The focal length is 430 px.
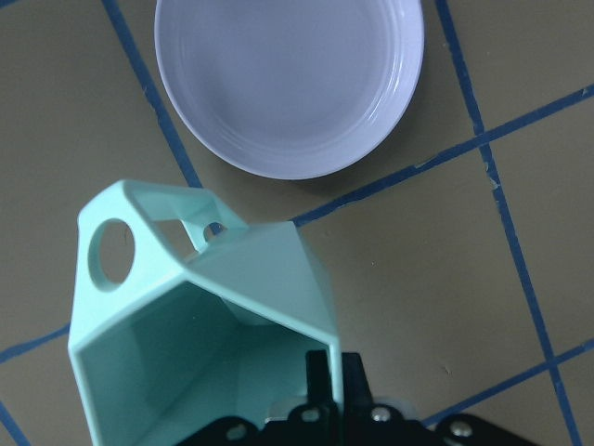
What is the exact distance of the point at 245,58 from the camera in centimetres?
33.9

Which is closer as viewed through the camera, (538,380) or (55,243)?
(55,243)

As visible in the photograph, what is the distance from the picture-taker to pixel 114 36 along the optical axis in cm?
32.9

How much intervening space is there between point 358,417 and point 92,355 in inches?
3.47

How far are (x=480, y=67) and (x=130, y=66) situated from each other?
287 millimetres

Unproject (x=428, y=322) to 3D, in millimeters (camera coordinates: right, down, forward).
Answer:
(123, 93, 410)

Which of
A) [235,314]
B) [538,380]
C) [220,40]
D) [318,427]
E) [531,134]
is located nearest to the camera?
[318,427]

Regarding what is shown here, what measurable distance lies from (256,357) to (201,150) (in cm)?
20.0

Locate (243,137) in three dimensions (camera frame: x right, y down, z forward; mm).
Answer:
(-45, -70, 346)

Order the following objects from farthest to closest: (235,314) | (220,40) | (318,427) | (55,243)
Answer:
(55,243) → (220,40) → (235,314) → (318,427)

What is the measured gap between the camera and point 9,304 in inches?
14.29

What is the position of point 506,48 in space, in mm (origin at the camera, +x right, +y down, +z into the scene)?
(175, -149, 364)

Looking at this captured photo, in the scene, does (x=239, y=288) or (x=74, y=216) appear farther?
(x=74, y=216)

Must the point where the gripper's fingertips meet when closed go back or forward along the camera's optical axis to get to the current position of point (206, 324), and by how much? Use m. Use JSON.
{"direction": "forward", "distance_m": 0.049}

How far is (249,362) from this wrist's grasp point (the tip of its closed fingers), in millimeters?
61

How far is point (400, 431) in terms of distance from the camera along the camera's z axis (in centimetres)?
10.6

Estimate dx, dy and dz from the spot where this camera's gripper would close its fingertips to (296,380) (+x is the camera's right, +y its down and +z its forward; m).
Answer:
(-0.014, 0.009, 0.024)

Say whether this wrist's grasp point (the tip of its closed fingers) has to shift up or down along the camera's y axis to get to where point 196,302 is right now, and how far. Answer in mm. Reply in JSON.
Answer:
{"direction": "up", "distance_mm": 21}

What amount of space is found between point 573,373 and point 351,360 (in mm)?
406

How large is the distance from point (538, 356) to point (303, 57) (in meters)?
0.367

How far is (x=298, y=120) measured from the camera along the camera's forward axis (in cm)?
35.3

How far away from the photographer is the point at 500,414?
440 millimetres

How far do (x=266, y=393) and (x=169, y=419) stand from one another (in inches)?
1.59

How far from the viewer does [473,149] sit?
379 mm

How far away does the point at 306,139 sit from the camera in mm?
355

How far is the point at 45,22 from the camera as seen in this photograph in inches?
12.67

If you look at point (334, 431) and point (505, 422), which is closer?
point (334, 431)
